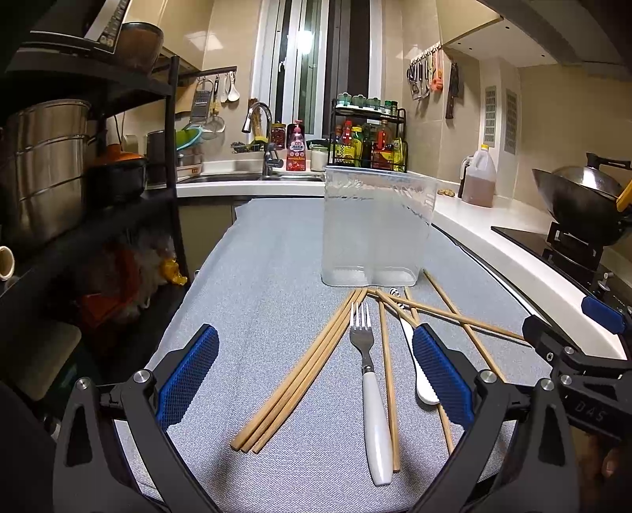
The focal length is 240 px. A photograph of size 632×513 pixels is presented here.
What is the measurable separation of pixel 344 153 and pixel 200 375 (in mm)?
1221

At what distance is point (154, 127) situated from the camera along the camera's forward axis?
3.254 feet

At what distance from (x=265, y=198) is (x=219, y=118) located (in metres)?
0.781

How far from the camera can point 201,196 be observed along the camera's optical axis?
778mm

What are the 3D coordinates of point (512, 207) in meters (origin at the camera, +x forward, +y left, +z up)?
(0.813, -0.880, 0.223)

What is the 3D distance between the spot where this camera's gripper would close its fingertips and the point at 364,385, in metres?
0.092

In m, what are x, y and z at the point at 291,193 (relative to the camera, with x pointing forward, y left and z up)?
(0.811, 0.085, 0.219)

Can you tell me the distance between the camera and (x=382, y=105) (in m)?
1.127

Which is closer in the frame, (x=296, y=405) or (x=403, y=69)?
(x=296, y=405)

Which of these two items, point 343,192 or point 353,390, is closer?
point 353,390

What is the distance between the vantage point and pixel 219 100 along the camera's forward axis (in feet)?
3.602

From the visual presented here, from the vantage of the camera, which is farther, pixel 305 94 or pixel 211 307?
pixel 305 94

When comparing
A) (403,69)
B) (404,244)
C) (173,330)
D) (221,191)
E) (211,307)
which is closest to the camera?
(173,330)

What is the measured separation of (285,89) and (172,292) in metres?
1.276

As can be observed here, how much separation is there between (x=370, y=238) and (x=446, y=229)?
33.3 cm

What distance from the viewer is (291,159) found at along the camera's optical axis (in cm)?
123.3

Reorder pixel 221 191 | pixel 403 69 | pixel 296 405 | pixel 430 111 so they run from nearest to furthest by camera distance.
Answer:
pixel 296 405
pixel 221 191
pixel 430 111
pixel 403 69

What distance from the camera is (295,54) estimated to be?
1.110m

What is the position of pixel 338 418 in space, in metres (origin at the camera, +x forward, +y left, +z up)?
(0.154, -0.017, -0.122)

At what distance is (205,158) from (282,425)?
1437 mm

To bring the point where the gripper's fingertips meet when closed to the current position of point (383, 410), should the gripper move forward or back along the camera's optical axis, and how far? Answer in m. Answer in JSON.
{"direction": "forward", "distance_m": 0.021}

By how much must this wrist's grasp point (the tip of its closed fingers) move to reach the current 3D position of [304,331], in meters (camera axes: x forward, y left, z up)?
(0.115, 0.012, -0.043)

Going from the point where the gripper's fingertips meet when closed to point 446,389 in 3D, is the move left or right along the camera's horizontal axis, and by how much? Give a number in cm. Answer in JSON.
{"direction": "right", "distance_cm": 4.8}

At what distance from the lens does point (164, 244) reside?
0.802 meters

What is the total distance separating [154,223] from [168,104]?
0.445 m

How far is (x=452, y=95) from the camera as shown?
2.440 ft

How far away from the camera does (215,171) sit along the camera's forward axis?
1.267 meters
